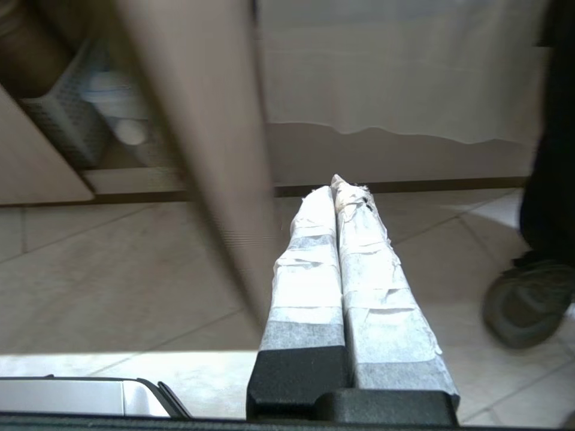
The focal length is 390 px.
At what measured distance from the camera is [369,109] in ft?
2.149

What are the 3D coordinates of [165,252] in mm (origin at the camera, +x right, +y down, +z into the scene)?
(-271, 83, 867)

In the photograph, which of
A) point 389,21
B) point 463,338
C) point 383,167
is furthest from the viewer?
point 383,167

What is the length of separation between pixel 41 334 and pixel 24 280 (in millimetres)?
147

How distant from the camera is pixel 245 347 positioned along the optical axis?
72.5cm

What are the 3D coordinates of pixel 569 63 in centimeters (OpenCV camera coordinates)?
(31.9, -17.3, 41.8)

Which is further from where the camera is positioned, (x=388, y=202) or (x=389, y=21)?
(x=388, y=202)

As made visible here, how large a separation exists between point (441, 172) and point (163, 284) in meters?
0.646

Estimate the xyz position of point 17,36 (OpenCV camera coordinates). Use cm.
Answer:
(-49.5, -32.8, 72.0)

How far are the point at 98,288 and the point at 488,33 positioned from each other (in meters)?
0.863

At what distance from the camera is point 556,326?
65.8 cm

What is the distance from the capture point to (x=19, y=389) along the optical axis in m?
0.470

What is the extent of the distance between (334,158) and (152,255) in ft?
1.488

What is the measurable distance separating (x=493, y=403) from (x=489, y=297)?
0.184 m

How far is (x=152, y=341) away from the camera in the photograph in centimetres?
75.3

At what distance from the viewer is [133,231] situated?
908mm

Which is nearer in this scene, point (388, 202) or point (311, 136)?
point (311, 136)

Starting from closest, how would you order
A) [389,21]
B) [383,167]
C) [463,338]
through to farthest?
[389,21] → [463,338] → [383,167]

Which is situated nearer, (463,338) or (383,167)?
(463,338)

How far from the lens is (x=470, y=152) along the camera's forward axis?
771 mm

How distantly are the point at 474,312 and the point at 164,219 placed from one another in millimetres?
700

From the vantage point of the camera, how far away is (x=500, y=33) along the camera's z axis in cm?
54.5

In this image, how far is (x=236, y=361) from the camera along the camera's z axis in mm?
713
